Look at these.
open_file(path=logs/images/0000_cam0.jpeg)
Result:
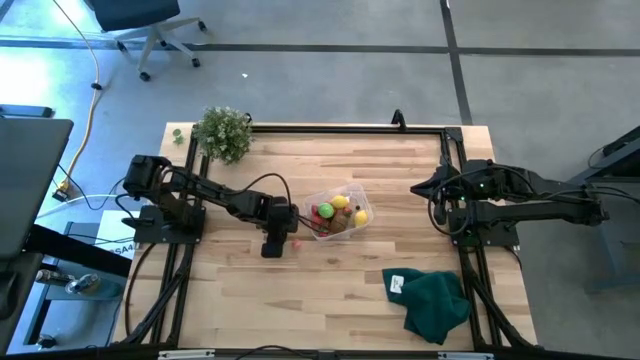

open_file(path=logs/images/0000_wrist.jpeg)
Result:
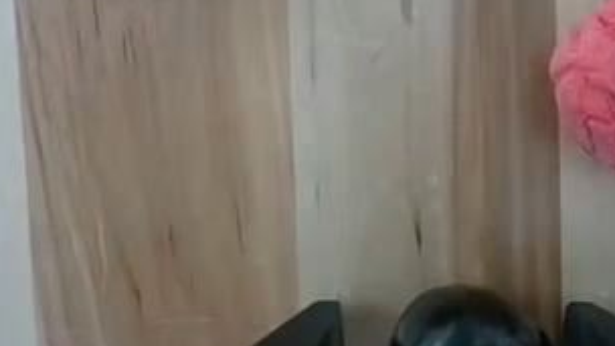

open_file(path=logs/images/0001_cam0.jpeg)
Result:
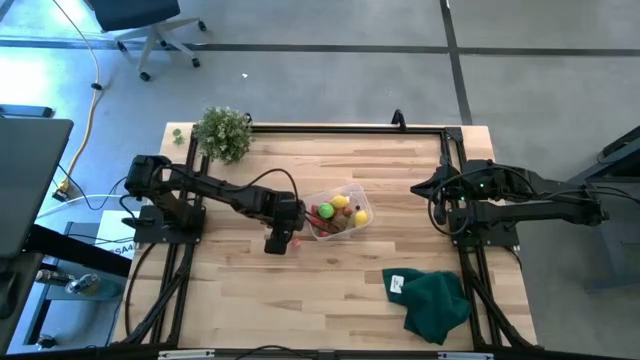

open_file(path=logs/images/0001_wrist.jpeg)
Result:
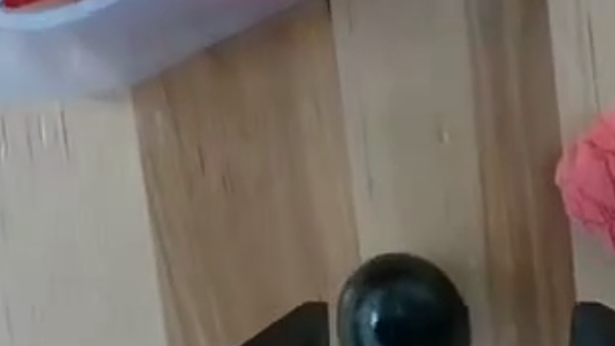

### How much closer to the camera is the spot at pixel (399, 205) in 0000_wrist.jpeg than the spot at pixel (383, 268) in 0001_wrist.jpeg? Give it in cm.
2.1 cm.

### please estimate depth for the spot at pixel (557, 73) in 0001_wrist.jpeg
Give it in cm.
12.7 cm.

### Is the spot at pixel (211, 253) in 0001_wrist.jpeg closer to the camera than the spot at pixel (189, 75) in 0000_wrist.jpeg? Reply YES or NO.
NO.

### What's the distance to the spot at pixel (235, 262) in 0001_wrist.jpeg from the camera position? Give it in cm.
13.9 cm.

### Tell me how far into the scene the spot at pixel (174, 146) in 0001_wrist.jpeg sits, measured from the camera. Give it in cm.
14.1 cm.

